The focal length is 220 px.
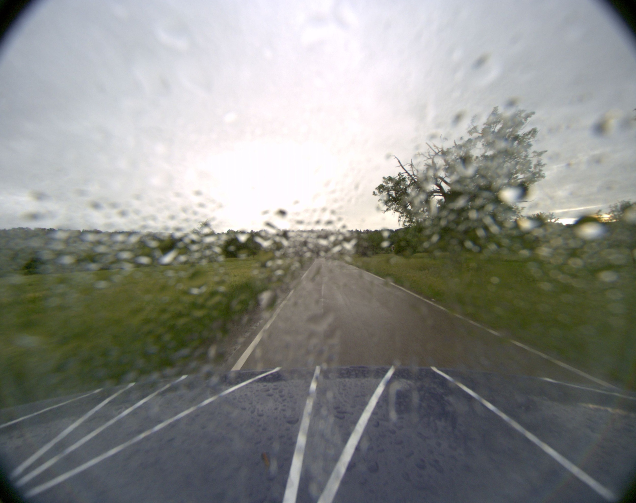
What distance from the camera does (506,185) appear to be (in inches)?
489

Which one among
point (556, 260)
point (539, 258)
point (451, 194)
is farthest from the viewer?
point (539, 258)

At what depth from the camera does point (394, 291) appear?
865 centimetres

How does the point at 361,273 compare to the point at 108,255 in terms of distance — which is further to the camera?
the point at 108,255

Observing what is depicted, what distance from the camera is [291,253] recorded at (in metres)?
74.1

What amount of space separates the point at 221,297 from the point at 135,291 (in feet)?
18.0

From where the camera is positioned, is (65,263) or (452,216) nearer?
(452,216)

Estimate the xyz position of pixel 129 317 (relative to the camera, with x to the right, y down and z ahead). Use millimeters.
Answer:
(-3549, 1191, 4177)

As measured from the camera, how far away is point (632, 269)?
1472 cm

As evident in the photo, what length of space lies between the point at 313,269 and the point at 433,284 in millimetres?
15079

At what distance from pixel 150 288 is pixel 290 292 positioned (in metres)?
5.89

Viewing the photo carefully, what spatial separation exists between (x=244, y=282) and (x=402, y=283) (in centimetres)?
690

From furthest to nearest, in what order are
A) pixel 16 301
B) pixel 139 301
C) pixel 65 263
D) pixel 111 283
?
pixel 65 263
pixel 111 283
pixel 16 301
pixel 139 301

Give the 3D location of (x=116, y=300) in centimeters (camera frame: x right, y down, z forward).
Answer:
(-662, 153, 730)

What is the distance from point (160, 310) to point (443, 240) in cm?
1457

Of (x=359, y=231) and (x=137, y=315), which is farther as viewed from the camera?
(x=359, y=231)

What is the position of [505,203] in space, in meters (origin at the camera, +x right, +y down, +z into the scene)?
(9.06, -2.44, 10.85)

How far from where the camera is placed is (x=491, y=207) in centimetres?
1164

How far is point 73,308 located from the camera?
6327mm

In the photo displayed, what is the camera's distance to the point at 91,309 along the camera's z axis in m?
6.20

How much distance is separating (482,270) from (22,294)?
2074 centimetres

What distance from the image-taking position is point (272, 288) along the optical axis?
971cm

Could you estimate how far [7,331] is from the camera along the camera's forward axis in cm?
435
